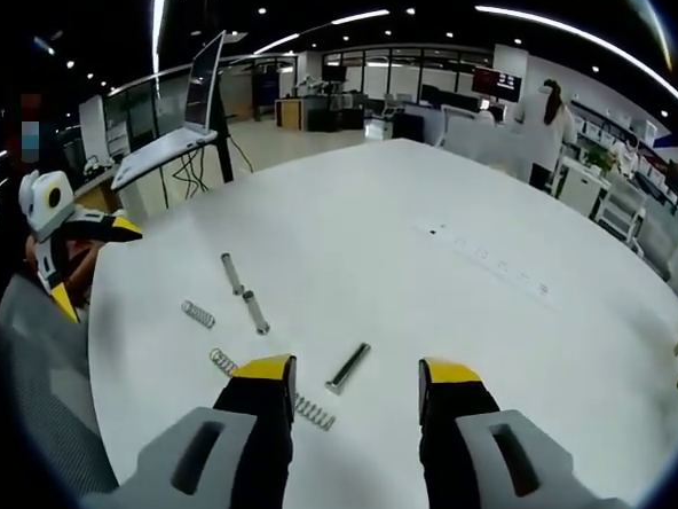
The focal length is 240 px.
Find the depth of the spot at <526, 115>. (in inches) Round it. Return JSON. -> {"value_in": 54}
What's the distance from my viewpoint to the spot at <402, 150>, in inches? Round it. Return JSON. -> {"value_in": 32}
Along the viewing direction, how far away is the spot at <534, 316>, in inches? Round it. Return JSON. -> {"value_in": 10}
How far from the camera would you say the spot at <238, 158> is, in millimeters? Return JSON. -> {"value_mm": 3326}
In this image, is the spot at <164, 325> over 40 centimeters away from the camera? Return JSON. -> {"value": false}
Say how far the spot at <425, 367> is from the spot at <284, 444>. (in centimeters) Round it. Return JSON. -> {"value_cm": 7}
